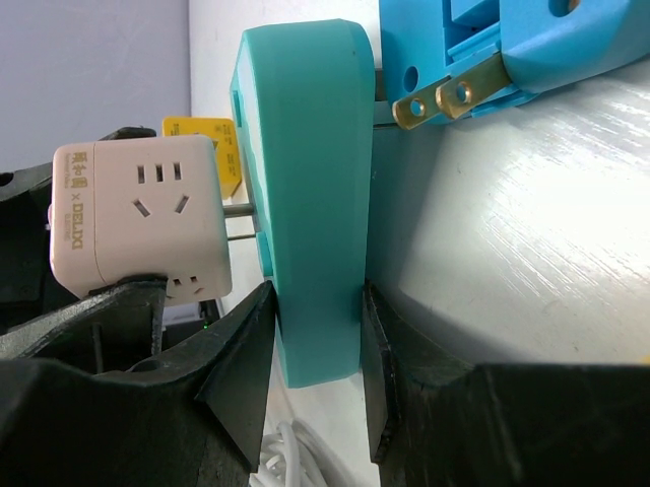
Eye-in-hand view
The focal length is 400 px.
quick check: pixel (562, 234) or pixel (153, 241) closer to cam? Reply in plain English. The closer one is pixel (562, 234).
Is pixel (541, 212) nearer to the point the photo was taken from than pixel (170, 51)? True or false? True.
How far back from the lens is pixel (545, 289)? No need to be exact. Reply in plain English. Around 3 inches.
From where this photo was taken, how far away is pixel (213, 279)? No need to be exact. Reply in plain English. Pixel (213, 279) sits about 6 inches away.
How far are pixel (153, 241) and pixel (545, 289) from each other? No need to be exact. Reply in plain English. I'd say 5 inches.
